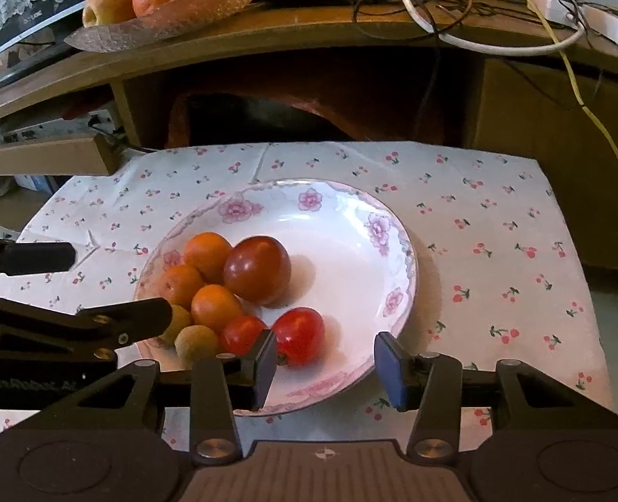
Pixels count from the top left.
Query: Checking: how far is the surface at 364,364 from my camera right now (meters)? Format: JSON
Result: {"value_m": 0.173}
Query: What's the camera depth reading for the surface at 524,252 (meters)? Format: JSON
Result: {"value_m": 0.239}
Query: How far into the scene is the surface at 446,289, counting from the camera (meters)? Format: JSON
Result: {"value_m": 0.231}
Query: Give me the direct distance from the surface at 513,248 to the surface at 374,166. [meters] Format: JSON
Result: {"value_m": 0.146}
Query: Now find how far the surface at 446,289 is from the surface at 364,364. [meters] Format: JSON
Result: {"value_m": 0.091}
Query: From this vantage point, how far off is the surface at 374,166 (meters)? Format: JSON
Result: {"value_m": 0.329}
